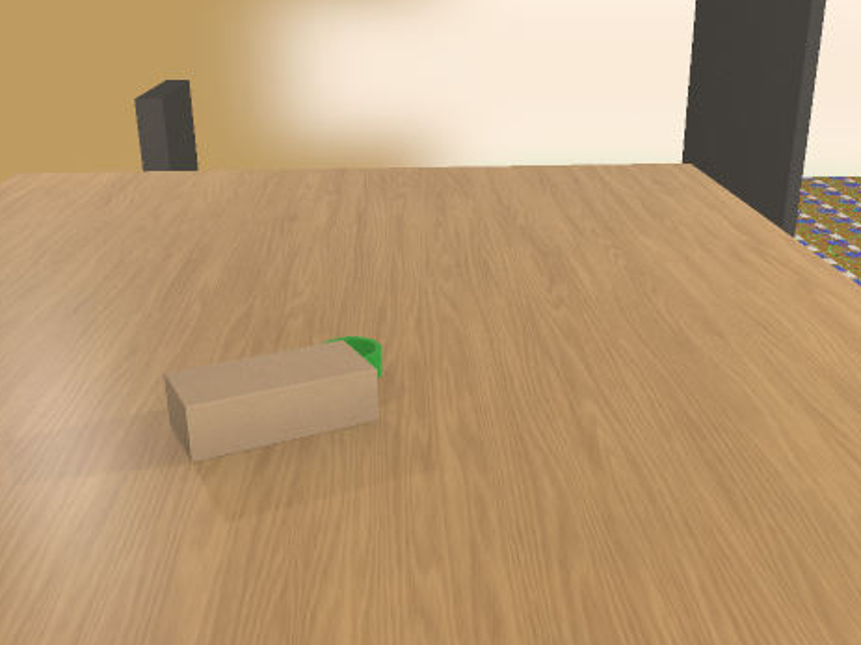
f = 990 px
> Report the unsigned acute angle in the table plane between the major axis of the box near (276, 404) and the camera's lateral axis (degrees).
26
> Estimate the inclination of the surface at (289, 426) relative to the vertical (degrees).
0
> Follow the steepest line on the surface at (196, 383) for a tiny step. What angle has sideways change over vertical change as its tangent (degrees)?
90
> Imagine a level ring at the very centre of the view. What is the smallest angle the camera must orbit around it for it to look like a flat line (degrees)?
21
